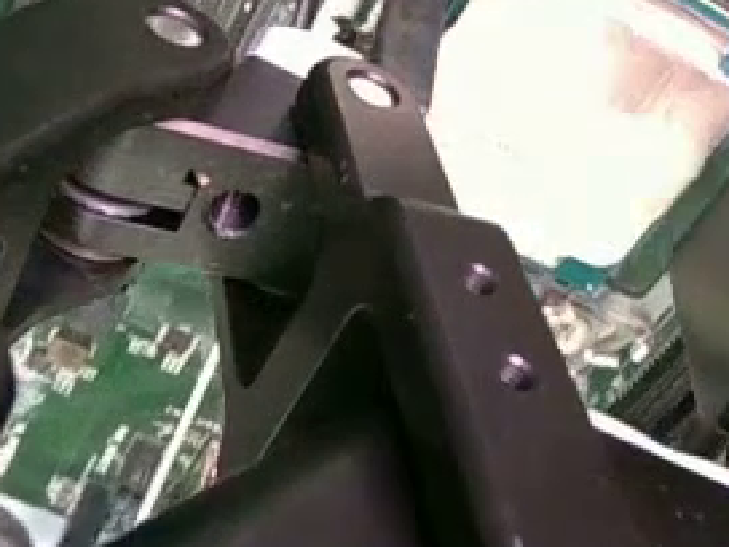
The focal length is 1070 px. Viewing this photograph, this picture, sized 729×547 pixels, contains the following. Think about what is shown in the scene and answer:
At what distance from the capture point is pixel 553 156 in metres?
0.155

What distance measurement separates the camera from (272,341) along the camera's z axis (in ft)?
0.365

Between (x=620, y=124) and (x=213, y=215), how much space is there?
0.227ft

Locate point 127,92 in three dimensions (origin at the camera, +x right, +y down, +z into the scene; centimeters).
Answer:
(-2.0, -1.6, 9.5)

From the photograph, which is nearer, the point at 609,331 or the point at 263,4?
the point at 263,4

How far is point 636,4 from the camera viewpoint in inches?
5.48

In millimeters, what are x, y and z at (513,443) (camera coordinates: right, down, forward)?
(10, 11, 72)

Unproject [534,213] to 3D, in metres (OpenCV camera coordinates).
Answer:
(0.026, -0.009, 0.162)

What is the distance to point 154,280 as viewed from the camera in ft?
0.634

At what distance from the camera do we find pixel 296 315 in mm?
102

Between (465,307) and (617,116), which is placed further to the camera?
(617,116)

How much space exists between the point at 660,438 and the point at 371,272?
0.127m

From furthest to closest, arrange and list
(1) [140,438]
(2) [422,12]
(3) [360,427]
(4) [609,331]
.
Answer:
1. (1) [140,438]
2. (4) [609,331]
3. (2) [422,12]
4. (3) [360,427]

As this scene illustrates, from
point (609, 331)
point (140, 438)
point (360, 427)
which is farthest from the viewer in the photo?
point (140, 438)

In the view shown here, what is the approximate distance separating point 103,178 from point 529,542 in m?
0.054

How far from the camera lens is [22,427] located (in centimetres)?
22.3

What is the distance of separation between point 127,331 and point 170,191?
0.344 ft

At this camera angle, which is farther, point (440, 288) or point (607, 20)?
point (607, 20)

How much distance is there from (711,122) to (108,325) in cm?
11.4

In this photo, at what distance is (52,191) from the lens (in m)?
0.090

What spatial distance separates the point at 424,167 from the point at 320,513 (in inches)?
1.66

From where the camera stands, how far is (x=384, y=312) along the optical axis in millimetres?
85

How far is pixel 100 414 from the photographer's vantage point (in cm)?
21.8
